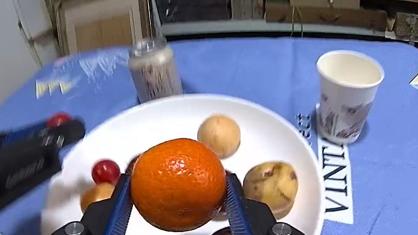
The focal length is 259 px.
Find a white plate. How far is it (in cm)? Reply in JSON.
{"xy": [270, 123], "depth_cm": 25.7}
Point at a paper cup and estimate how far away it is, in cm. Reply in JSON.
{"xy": [348, 95], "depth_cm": 20.4}
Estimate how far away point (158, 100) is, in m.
0.317
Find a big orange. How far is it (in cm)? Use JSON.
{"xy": [178, 184], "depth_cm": 10.3}
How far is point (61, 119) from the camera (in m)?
0.191
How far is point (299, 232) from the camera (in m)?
0.071
